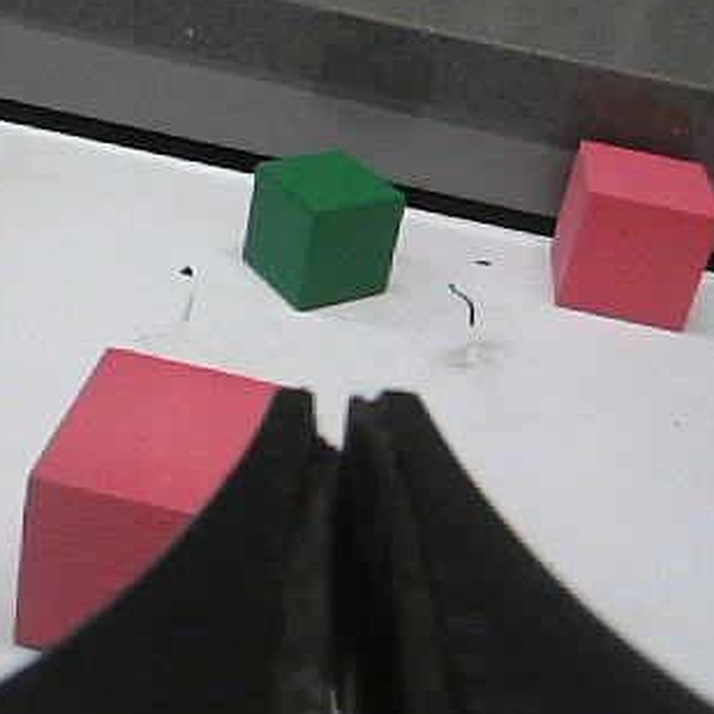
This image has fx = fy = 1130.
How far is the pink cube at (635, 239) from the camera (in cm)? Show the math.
True size ≈ 8.0 cm
Opposite edges: (619, 318), (654, 155)
Apparent size = √((654 − 619)² + (318 − 155)²) = 167 px
Depth = focal length × true size / apparent size = 1130 × 8.0 / 167 = 54.1 cm
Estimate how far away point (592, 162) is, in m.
0.523
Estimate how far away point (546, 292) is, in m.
0.532
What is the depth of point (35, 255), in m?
0.482
